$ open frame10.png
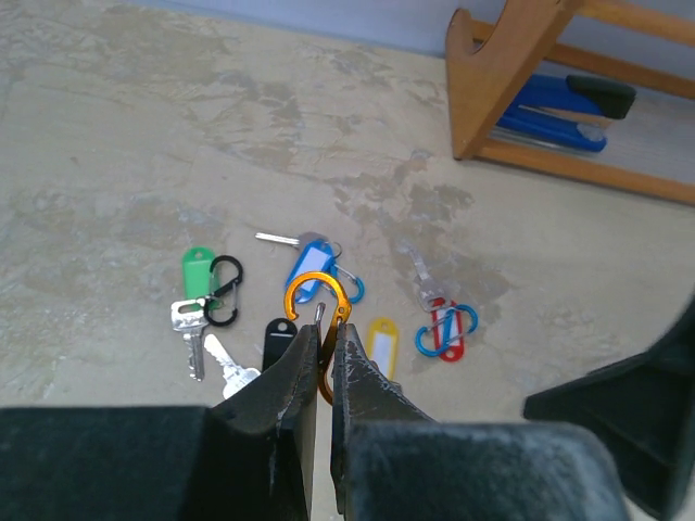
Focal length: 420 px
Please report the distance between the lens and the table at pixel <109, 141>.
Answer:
around 321 mm
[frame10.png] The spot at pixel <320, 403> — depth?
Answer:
around 101 mm
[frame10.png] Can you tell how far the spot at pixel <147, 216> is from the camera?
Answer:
around 300 mm
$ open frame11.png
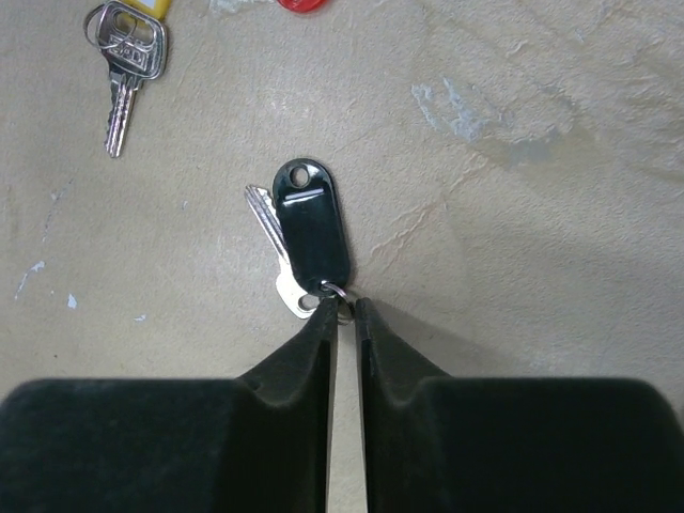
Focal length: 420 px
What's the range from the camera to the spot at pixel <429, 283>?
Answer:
around 145 mm
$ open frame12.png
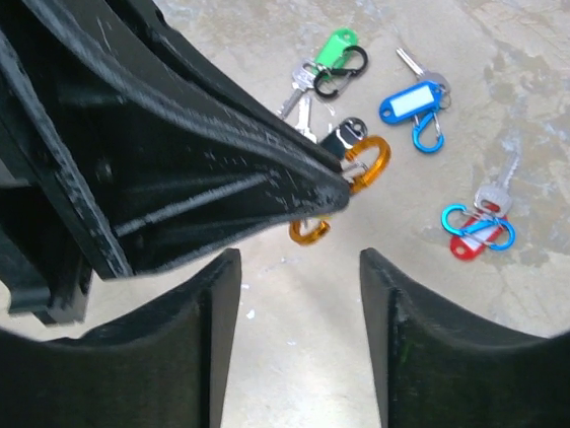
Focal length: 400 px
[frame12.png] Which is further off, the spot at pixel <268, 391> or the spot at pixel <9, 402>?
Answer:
the spot at pixel <268, 391>
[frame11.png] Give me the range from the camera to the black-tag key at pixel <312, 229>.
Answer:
around 147 mm
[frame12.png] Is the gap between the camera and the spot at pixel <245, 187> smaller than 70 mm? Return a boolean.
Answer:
false
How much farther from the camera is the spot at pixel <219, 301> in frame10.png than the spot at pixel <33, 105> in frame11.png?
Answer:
118 mm
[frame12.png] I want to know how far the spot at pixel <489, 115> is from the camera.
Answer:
around 299 mm
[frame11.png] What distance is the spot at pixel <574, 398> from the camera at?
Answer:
around 33 mm
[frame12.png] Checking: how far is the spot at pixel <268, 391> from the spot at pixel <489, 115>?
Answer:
around 269 mm
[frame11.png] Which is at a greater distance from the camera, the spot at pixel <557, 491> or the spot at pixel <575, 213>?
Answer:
the spot at pixel <575, 213>
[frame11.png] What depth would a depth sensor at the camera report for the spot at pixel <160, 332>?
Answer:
around 182 mm
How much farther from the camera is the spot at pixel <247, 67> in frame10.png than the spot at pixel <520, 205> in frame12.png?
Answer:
101 mm
